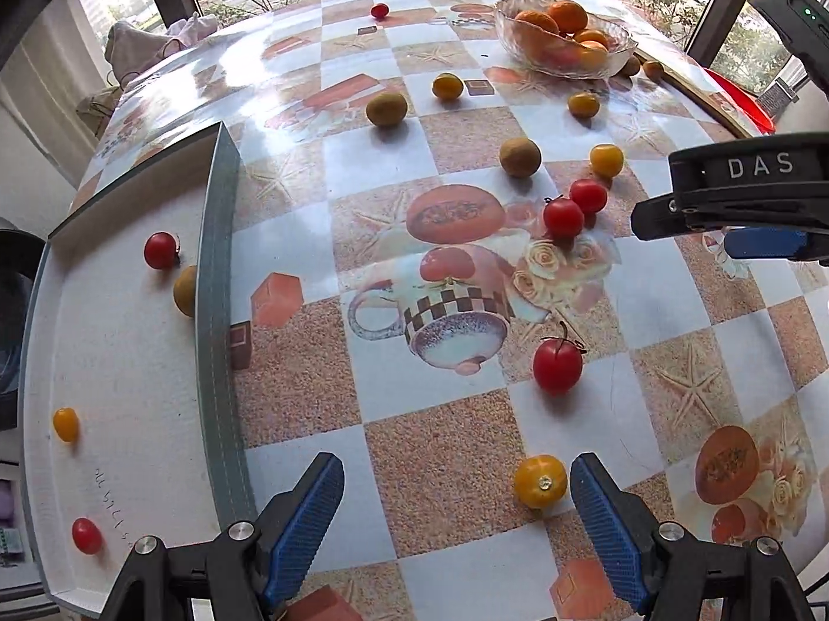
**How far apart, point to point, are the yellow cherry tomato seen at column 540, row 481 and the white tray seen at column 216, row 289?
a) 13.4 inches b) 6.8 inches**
b)

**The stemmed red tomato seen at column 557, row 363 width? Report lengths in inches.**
0.9 inches

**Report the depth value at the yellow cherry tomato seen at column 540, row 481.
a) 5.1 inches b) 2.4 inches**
a)

